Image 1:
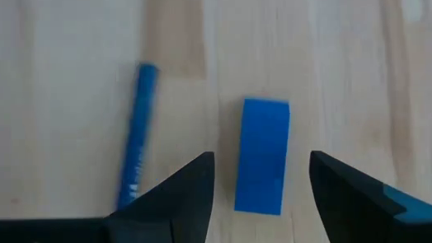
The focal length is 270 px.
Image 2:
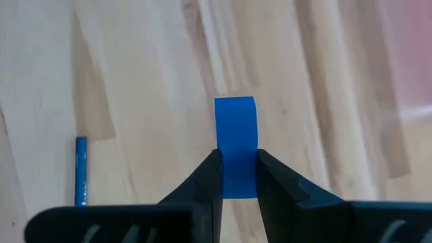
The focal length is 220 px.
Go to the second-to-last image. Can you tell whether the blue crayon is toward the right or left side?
left

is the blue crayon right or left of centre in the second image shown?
left

